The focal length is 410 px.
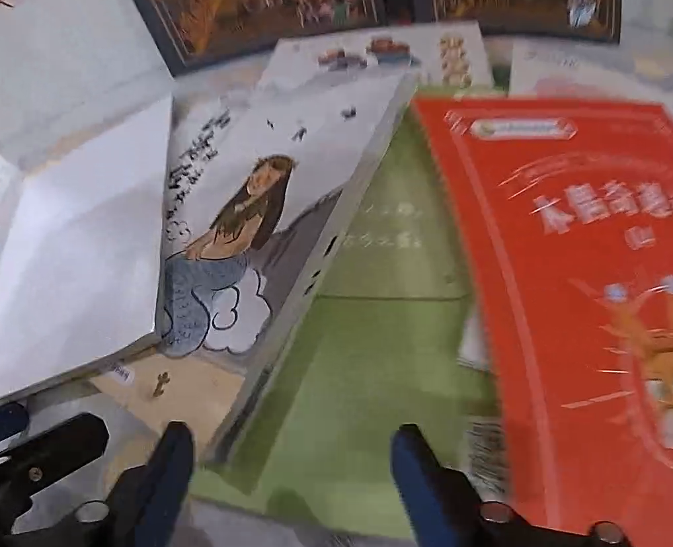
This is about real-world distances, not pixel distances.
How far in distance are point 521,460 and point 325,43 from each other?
0.306m

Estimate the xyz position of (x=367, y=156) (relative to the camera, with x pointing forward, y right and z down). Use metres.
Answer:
(0.176, 0.014, -0.052)

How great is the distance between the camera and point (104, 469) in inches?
5.82

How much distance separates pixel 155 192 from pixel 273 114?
8.2 cm

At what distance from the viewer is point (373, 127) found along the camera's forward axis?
0.181m

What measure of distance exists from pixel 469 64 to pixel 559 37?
0.127m

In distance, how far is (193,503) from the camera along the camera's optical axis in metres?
0.137

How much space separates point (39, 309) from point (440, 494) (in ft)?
0.780

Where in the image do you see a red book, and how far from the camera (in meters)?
(627,309), 0.121 meters

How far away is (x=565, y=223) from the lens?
0.142 meters

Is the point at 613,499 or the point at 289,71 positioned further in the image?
the point at 289,71

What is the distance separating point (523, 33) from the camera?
269 mm

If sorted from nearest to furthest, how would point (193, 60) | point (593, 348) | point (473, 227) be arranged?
point (593, 348) → point (473, 227) → point (193, 60)

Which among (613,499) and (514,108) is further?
(514,108)

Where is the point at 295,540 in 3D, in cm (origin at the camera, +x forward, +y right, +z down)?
(12.6, -1.3, 9.7)

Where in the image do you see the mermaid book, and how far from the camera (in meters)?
[244,243], 0.174 meters

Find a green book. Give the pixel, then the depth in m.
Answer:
(369, 322), 0.148 m

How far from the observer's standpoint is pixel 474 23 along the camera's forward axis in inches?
10.29

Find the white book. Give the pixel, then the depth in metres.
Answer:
[79,256], 0.207 metres

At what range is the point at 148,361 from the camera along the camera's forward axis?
161 mm

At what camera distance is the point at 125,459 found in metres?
0.149
